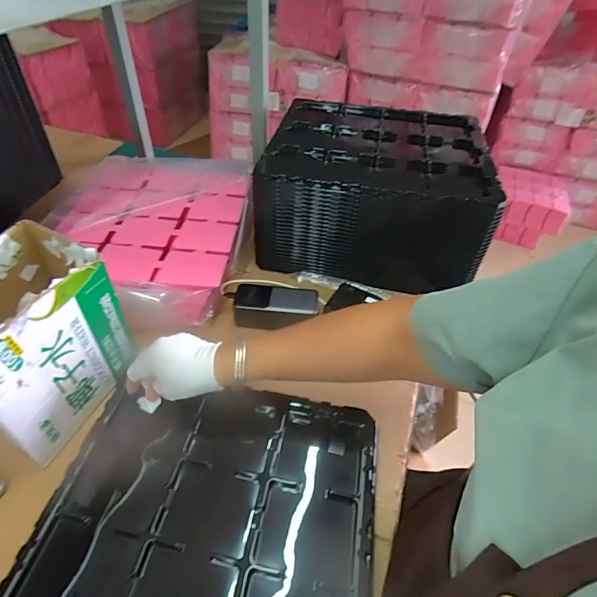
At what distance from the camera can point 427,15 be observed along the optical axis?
1.73 metres

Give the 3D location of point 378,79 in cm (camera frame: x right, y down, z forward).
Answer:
(39.5, -110.1, 199.0)

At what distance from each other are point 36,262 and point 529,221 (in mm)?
2242

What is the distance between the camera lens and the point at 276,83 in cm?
195.7

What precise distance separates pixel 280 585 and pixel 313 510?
0.07 m

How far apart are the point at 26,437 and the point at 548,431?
1.626ft

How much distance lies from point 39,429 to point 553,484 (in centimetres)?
49.1

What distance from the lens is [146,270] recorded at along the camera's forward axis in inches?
23.74

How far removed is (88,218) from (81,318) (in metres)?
0.27

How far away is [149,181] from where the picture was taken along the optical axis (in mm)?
766

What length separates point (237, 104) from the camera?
6.626ft

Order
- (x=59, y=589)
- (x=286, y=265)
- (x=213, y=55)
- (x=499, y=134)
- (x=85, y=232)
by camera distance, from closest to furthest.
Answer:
(x=59, y=589) → (x=85, y=232) → (x=286, y=265) → (x=213, y=55) → (x=499, y=134)

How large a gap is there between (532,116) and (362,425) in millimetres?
2408

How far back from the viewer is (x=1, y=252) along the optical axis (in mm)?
482

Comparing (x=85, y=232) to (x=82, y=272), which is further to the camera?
(x=85, y=232)

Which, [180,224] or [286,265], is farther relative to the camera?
[286,265]

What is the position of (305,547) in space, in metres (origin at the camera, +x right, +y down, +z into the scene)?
(0.006, 0.253, 0.438)

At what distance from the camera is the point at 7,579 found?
1.281 feet

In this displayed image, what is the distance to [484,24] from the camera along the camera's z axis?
63.51 inches

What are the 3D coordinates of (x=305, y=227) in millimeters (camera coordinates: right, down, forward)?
(10, -123, 694)

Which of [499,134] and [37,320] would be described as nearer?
[37,320]

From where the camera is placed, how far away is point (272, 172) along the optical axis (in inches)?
24.63

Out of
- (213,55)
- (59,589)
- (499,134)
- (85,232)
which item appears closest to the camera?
(59,589)
